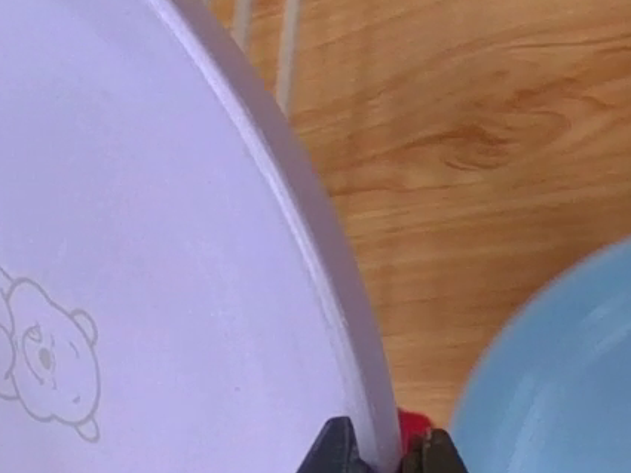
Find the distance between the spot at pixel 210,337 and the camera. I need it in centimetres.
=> Roughly 16.1 cm
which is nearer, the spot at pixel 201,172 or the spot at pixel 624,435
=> The spot at pixel 201,172
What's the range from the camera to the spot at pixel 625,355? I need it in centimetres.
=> Roughly 28.4 cm
